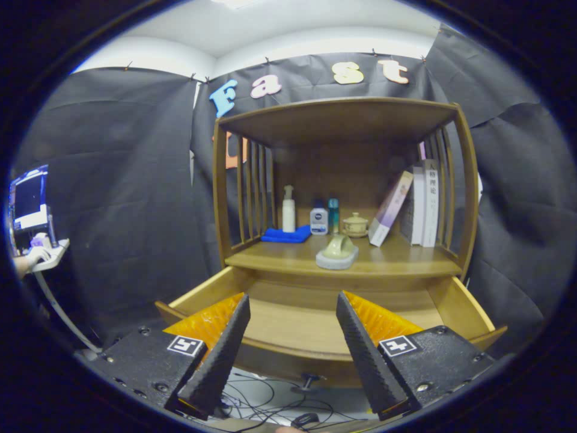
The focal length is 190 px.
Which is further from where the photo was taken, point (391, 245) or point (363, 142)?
point (363, 142)

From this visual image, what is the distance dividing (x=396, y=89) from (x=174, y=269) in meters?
1.962

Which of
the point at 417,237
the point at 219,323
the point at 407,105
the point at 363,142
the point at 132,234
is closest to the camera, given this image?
the point at 219,323

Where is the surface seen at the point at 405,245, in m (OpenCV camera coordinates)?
(0.329, 0.092, 0.470)

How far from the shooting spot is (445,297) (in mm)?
270

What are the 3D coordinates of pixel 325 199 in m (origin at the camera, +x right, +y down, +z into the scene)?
(0.134, -0.072, 0.697)

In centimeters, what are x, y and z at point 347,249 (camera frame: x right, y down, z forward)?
(12.6, 8.1, 39.9)

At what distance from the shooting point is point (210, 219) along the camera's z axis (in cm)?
129.7

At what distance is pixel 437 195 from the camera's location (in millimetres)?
402

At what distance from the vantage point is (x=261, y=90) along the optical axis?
1119 millimetres

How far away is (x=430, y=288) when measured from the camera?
14.15 inches

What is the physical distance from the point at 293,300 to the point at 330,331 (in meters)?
0.144

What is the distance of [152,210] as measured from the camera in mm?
983

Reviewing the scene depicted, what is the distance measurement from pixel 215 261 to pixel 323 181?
1.086 metres

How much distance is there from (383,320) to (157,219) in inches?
50.32

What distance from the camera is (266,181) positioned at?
0.734m

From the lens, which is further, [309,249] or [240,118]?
[309,249]

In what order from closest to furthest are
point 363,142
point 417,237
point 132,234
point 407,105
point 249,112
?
point 407,105, point 249,112, point 417,237, point 363,142, point 132,234

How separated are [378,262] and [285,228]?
1.254ft

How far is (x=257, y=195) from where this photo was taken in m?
0.613

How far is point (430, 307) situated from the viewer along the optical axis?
1.001ft

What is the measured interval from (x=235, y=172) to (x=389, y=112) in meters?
0.984

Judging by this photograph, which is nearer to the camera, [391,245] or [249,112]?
[249,112]
